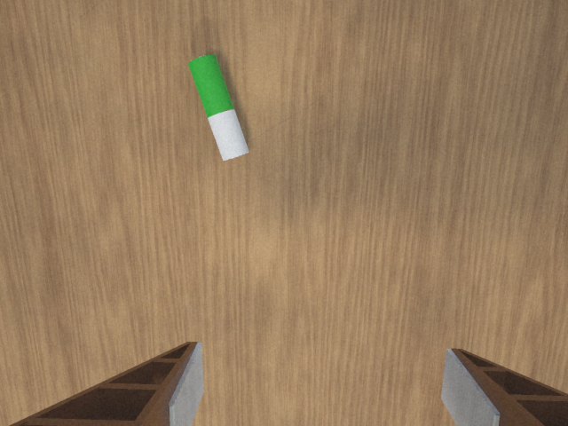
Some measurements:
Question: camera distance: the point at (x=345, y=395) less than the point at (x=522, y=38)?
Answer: no

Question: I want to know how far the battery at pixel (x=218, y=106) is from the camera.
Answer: The battery at pixel (x=218, y=106) sits about 17.5 centimetres away.

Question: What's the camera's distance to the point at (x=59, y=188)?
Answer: Roughly 19.9 centimetres.

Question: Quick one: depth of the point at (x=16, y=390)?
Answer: Maybe 23.0 centimetres.

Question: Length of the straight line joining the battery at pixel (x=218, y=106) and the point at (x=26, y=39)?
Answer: Roughly 10.6 centimetres in a straight line.

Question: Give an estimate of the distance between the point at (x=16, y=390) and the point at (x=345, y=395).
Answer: ~21.1 centimetres

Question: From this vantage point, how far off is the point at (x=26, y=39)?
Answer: Roughly 18.2 centimetres from the viewpoint.

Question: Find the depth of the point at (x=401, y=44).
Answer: Close to 18.1 centimetres.

